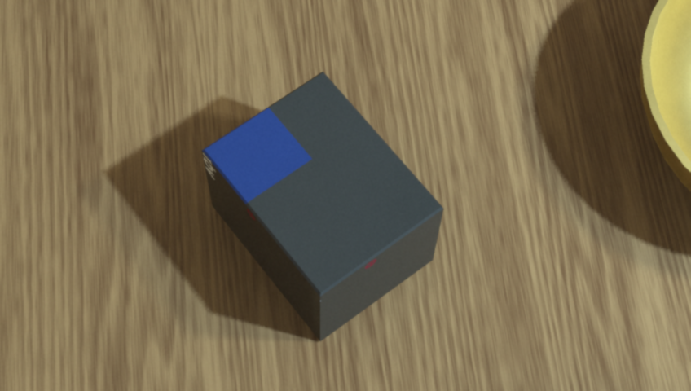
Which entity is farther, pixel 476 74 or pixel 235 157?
pixel 476 74

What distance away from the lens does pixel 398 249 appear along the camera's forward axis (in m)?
0.432

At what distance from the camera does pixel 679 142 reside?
0.483 metres

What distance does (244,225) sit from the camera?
1.481 ft

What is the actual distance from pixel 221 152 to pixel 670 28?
18.5cm

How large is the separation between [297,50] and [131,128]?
0.247 feet

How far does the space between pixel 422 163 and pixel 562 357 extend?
0.308ft

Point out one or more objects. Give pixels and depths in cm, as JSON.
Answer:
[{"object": "box", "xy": [322, 204], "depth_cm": 42.9}]

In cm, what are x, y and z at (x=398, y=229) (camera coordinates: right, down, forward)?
(1.8, 1.2, 42.5)

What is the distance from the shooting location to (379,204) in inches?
16.89

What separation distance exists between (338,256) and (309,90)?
0.066 metres

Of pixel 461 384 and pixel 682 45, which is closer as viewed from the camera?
pixel 461 384

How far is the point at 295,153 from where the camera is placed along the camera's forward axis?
1.434ft

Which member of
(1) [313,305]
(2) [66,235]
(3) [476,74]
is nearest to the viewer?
(1) [313,305]

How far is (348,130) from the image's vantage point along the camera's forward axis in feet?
1.448

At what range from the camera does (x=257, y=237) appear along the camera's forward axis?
0.445m

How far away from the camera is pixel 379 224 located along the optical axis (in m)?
0.426

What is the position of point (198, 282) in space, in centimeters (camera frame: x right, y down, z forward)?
(-5.5, 3.3, 46.8)
